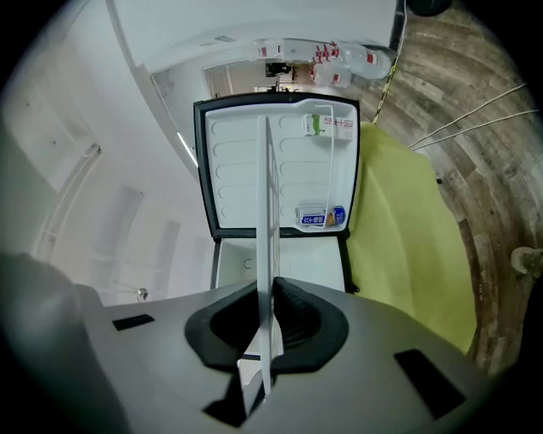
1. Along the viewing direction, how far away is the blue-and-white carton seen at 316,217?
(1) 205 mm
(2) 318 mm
(2)
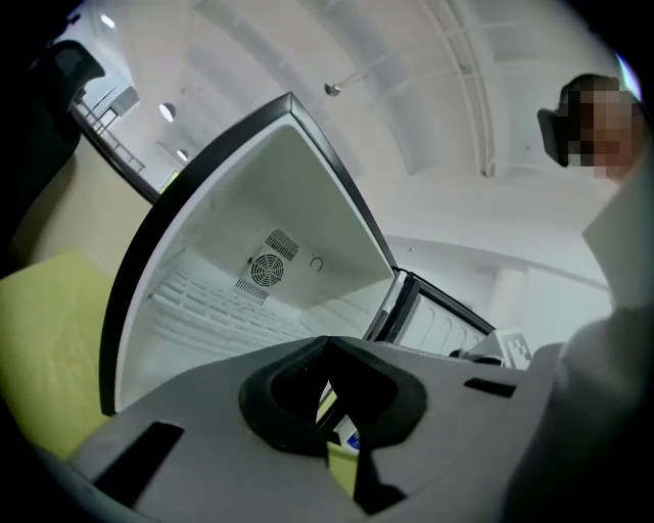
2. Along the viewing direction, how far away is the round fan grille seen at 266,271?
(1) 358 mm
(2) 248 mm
(1)
